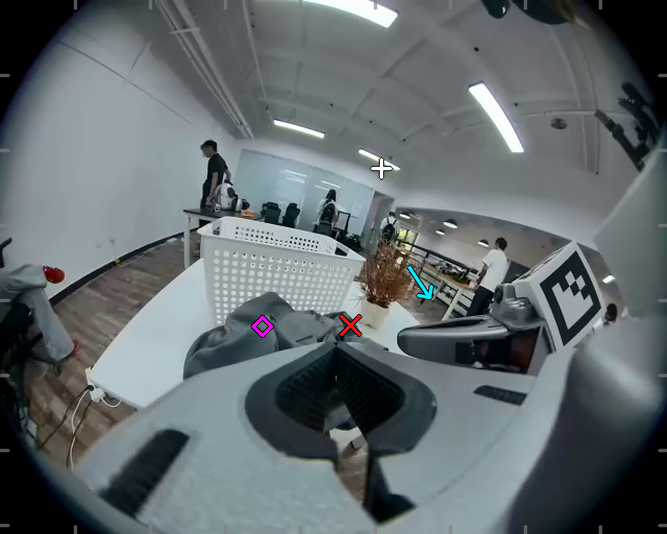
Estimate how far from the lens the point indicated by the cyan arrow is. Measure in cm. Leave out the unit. 339.6
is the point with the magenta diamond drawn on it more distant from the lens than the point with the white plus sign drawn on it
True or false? false
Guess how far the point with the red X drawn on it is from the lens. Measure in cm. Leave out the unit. 33.3
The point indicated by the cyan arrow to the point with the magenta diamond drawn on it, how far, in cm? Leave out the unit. 406.9
